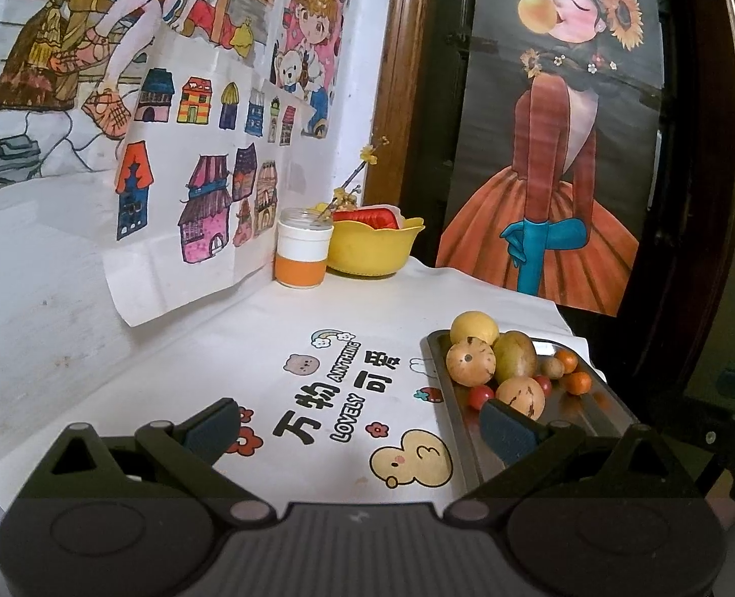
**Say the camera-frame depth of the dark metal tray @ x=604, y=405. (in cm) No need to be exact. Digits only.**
32

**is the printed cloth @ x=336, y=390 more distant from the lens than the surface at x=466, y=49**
No.

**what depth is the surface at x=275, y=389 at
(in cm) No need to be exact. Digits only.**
30

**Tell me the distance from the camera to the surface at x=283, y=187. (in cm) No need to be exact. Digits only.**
53

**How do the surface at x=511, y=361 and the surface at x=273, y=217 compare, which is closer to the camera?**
surface at x=511, y=361

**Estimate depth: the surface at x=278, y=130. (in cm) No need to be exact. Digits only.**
47

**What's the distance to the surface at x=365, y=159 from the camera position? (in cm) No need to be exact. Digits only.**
55

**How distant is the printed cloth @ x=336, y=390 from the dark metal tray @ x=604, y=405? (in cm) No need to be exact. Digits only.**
28

